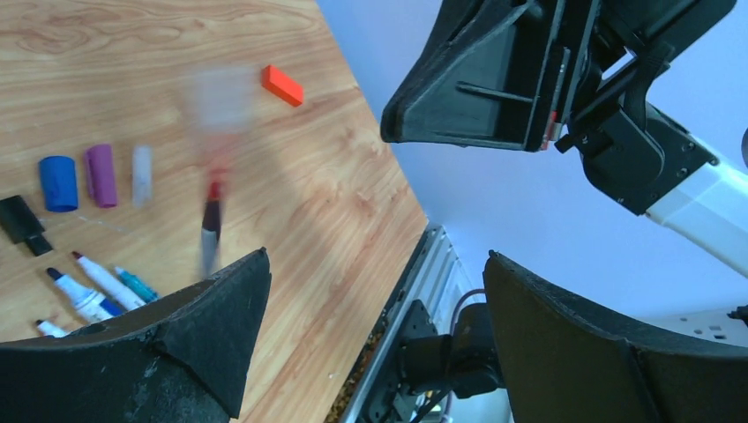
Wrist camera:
> The purple cap at (100,160), left of the hand or right of it?
left
> Which way, and how far, should the hand shift sideways to be centered on the blue pen at (133,282)?
left by 6.2 inches
> depth of the orange block
16.5 inches
> how far forward must the claw go to be level with the purple cap at (100,160)
3.9 inches
> how much left or right till im lined up with the blue cap at (58,165)
left by 7.4 inches
